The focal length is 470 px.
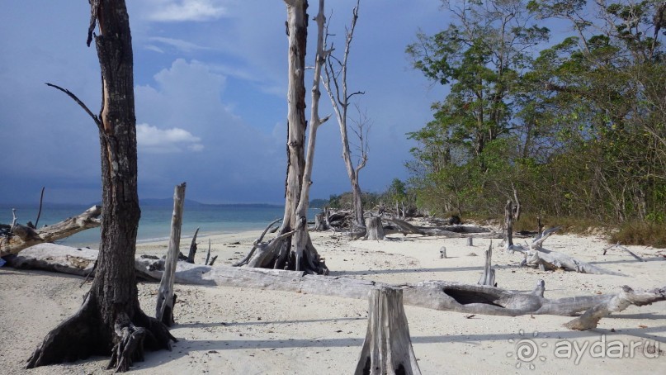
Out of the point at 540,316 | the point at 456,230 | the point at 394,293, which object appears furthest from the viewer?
the point at 456,230

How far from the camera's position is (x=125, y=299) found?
4.04 m

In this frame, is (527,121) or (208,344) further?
(527,121)

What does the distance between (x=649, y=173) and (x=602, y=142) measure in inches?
70.7

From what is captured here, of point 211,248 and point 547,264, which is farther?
point 211,248

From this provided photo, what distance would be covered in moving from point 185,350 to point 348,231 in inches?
501

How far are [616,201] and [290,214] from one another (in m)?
10.4

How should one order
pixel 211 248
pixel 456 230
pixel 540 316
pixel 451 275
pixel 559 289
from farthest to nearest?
pixel 456 230
pixel 211 248
pixel 451 275
pixel 559 289
pixel 540 316

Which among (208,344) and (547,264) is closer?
(208,344)

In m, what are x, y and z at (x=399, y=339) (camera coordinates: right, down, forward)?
(0.41, 0.94, 2.93)

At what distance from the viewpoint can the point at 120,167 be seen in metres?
4.02

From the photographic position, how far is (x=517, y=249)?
9.66m

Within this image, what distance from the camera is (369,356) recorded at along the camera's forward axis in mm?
2977

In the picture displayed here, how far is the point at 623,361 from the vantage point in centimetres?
387

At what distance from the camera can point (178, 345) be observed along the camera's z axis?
4.23 metres

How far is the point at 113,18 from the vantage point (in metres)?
4.07

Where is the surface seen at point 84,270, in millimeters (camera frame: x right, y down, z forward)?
(-3796, 1267, 7184)

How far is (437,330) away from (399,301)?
2.04 m

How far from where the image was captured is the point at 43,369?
3695 millimetres

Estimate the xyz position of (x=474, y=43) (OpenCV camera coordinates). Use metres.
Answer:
(7.82, -7.94, 25.91)

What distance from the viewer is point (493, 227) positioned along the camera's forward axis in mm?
18531

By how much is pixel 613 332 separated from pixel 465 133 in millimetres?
22905

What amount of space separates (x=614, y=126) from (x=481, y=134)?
41.1 ft
